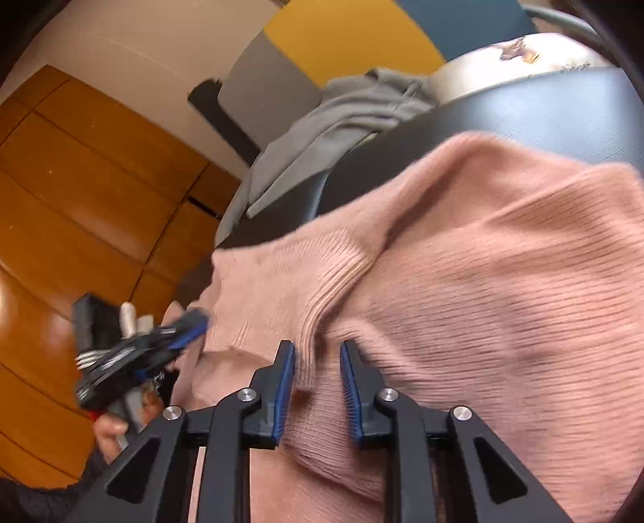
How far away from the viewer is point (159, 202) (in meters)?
1.056

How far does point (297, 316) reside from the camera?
142 millimetres

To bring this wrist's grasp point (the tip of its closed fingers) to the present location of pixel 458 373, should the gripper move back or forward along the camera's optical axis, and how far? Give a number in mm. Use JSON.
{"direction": "back", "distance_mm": 42}

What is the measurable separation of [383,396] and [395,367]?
34mm

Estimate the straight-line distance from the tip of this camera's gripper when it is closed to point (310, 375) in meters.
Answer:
0.016

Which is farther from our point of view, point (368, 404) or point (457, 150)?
point (457, 150)

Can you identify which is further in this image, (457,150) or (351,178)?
(351,178)

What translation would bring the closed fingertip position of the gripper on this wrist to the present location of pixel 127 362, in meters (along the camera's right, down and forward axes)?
(-0.144, 0.026, 0.010)

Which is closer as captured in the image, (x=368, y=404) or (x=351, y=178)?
(x=368, y=404)

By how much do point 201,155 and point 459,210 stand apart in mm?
1572

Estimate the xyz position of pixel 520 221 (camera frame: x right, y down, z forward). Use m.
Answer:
(0.101, -0.029, 0.089)

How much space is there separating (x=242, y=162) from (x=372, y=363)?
4.874ft

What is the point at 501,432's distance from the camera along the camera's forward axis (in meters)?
0.062

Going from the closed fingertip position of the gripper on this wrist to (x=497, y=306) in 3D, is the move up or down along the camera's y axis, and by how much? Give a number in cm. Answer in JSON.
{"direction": "up", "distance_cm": 2.5}

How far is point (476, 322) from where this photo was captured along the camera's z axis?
0.090 meters

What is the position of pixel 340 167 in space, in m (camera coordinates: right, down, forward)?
(0.030, -0.145, 0.294)

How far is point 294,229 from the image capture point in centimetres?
30.4

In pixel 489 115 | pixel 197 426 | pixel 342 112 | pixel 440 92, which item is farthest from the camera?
pixel 342 112

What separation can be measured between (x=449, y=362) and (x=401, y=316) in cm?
3.4

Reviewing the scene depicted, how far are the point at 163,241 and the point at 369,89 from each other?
1.100 m

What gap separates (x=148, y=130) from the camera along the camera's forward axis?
3.339ft

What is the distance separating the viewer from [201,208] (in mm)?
1214

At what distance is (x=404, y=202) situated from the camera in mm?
129

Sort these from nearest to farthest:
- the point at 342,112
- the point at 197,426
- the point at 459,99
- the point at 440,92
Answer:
the point at 197,426
the point at 459,99
the point at 440,92
the point at 342,112

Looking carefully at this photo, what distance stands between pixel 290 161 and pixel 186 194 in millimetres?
862

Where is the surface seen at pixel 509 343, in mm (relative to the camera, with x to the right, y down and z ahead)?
(80, 26, 78)

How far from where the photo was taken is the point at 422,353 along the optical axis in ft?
0.332
